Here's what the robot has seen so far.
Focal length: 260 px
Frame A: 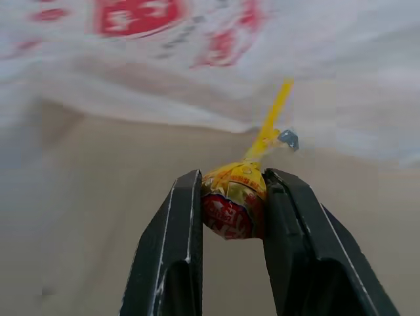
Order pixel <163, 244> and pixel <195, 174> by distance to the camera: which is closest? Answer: Pixel <163, 244>.
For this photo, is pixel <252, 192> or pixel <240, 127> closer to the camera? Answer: Pixel <252, 192>.
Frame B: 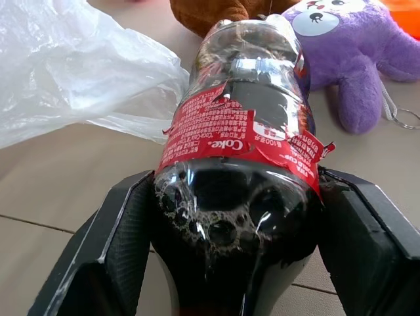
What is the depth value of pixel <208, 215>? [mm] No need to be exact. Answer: 69 mm.
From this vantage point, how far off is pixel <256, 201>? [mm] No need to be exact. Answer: 68 mm.
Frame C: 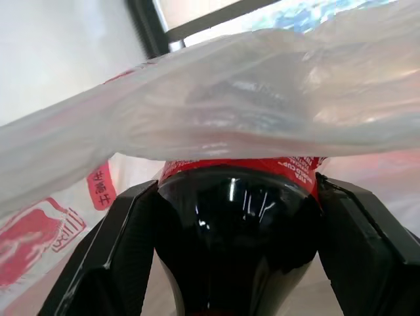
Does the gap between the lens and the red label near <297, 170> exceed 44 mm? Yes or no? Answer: Yes.
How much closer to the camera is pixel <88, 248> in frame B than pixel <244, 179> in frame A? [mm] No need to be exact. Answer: 22 mm.
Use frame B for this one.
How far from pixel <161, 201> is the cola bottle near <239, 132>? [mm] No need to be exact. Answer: 31 mm.
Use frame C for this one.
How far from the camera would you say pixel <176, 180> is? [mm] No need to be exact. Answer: 81 mm.
